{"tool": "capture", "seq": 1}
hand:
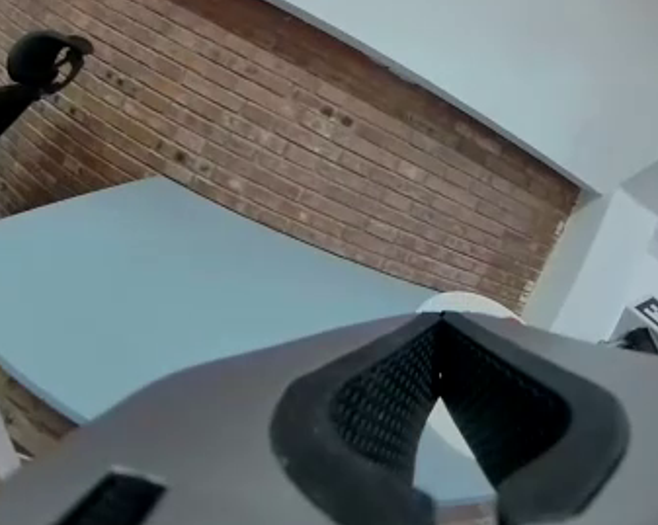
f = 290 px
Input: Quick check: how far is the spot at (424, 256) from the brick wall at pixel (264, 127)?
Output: around 72.6 cm
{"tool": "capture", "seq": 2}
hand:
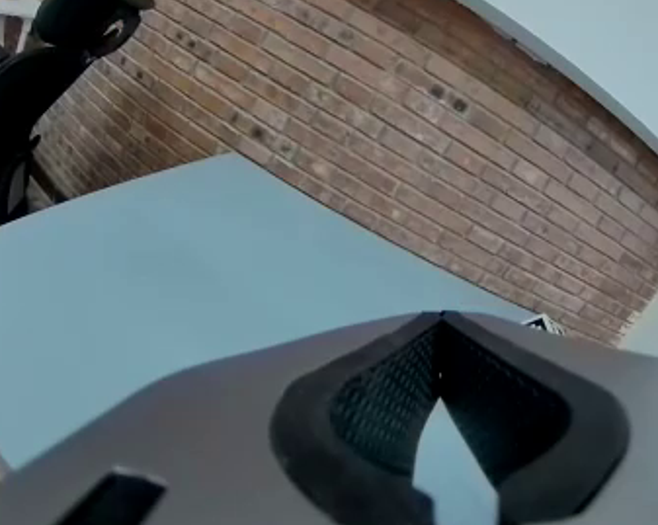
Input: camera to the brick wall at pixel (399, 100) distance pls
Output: around 66.8 cm
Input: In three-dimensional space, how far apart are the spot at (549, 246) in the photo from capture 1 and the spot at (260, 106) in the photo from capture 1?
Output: around 129.8 cm
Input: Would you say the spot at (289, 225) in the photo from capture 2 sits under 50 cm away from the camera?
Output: no
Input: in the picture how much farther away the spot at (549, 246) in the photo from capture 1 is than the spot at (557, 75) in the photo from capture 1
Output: around 40.9 cm
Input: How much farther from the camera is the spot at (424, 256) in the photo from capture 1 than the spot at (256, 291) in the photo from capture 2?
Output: 56.3 cm
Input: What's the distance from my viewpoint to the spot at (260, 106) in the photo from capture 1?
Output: around 90.7 cm
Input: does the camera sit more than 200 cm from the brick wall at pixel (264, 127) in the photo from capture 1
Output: no
